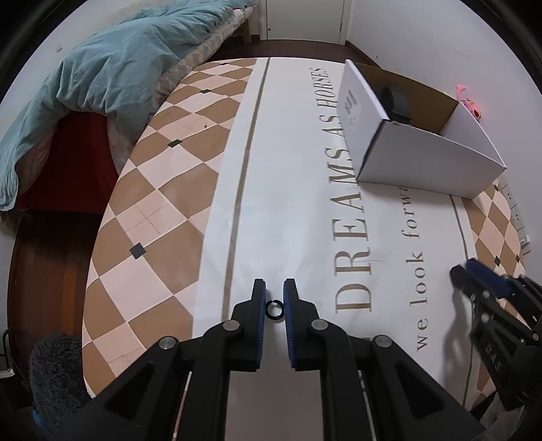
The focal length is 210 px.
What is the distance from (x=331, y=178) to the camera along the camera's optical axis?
173mm

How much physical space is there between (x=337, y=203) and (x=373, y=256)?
52 millimetres

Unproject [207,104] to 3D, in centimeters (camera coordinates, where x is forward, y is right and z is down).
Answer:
(22.6, -8.5, -16.5)

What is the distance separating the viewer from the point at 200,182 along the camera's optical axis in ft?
0.565

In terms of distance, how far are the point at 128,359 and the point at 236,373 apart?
9.0 cm

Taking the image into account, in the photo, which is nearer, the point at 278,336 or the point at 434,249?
the point at 278,336

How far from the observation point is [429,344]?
113mm

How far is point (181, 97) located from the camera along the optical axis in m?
0.240

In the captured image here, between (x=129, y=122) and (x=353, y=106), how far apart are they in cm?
30.8

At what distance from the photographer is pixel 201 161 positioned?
18.3 centimetres

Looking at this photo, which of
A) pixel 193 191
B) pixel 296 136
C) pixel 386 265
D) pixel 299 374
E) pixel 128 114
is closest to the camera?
pixel 299 374

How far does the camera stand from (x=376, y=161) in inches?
5.72

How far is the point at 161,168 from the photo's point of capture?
0.181m

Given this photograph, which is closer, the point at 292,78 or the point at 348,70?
the point at 348,70

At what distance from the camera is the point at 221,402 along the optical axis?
1.67 inches

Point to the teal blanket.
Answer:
(119,51)

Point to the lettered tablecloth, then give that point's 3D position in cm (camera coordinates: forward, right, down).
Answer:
(288, 204), at (16.3, 1.2, -2.1)

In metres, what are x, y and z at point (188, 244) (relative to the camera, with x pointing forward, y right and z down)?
(0.149, -0.064, 0.010)

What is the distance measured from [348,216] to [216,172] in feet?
0.391
